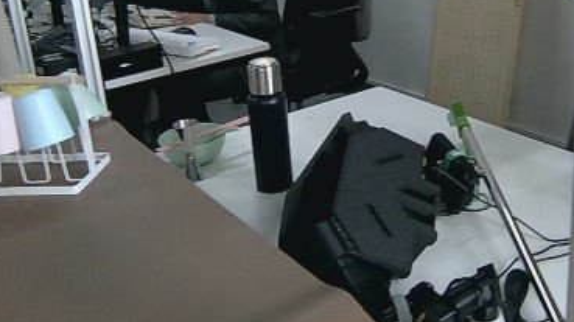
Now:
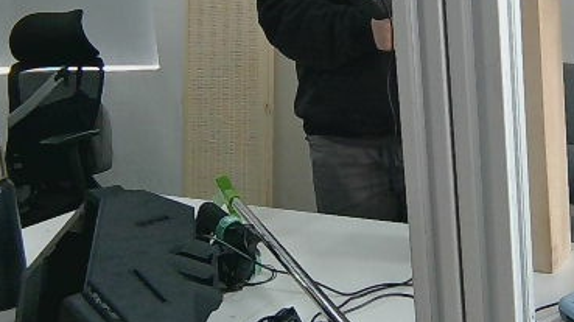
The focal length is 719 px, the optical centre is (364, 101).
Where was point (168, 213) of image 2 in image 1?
[403, 152]
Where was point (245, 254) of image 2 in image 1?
[465, 187]
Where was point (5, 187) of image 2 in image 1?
[279, 98]
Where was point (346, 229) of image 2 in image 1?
[564, 167]
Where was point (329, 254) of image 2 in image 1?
[542, 192]
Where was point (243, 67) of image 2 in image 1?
out of view
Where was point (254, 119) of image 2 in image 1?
[503, 11]
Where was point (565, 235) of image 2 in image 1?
out of view
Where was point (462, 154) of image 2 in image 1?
out of view
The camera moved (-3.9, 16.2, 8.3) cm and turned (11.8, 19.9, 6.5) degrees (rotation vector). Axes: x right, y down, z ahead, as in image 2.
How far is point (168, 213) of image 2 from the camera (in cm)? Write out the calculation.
Match in image 1: (403, 152)
Lens distortion: small
With the camera's turn undone = (403, 152) rotated by (-11.8, -19.9, -6.5) degrees = (158, 322)
Disparity in y = 322 - 213 = 109 px
Pixels from centre = 322 - 101 = 221 px
Depth = (focal length · move down - pixels from centre · move ahead) / disparity = (719 · 16.2 - 221 · 8.3) / 109 = (11647.8 - 1834.3) / 109 = 9813.5 / 109 = 90.0 cm
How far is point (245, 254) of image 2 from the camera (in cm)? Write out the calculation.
Match in image 1: (465, 187)
Lens distortion: small
With the camera's turn undone = (465, 187) rotated by (-11.8, -19.9, -6.5) degrees = (230, 348)
Disparity in y = 348 - 254 = 94 px
Pixels from centre = 348 - 101 = 247 px
Depth = (focal length · move down - pixels from centre · move ahead) / disparity = (719 · 16.2 - 247 · 8.3) / 94 = (11647.8 - 2050.1) / 94 = 9597.7 / 94 = 102.1 cm
